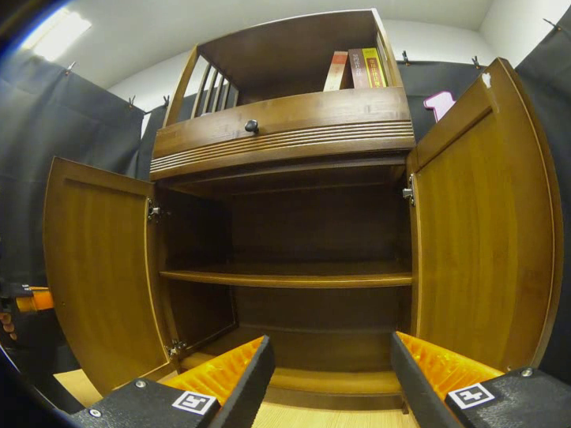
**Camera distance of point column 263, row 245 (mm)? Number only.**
870

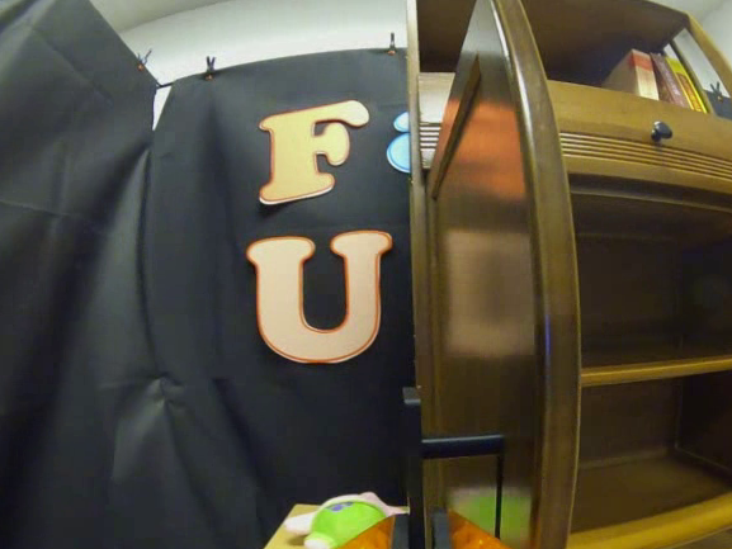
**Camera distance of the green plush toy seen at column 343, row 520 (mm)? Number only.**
485

